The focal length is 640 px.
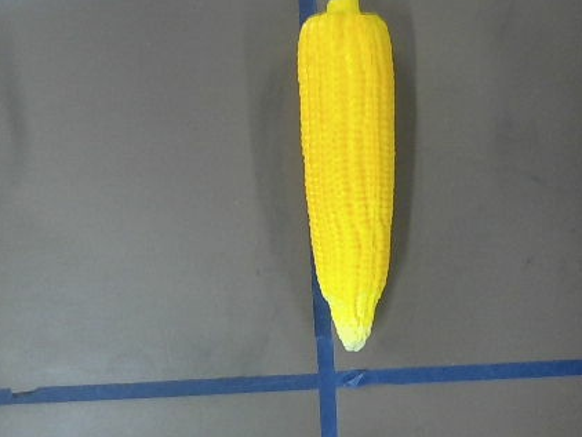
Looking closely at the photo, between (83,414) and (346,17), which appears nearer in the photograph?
(346,17)

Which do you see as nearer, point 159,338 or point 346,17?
point 346,17

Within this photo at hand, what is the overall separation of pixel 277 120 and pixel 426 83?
88mm

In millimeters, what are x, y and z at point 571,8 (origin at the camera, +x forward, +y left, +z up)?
(362, -160, 120)

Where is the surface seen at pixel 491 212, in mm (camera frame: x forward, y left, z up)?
(371, -118, 3)

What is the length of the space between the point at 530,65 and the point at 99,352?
0.994ft

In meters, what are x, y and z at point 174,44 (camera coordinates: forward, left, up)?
(0.373, 0.066, 0.099)

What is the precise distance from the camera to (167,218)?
379 millimetres

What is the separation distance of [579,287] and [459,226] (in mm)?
81

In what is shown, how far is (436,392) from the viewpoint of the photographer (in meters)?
0.378

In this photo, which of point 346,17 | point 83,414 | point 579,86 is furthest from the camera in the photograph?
point 83,414

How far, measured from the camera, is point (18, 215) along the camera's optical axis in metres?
0.383

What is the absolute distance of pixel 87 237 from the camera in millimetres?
382

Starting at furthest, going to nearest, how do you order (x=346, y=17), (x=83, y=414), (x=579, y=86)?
1. (x=83, y=414)
2. (x=579, y=86)
3. (x=346, y=17)

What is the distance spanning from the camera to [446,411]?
1.242 feet

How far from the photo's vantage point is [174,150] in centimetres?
37.7

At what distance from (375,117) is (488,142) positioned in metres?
0.080

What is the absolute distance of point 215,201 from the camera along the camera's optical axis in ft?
1.239

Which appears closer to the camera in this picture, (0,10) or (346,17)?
(346,17)

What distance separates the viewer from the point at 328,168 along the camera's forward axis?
0.334 meters

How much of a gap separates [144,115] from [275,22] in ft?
0.301

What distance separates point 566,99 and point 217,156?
0.204 metres

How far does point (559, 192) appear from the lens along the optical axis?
36.8 centimetres
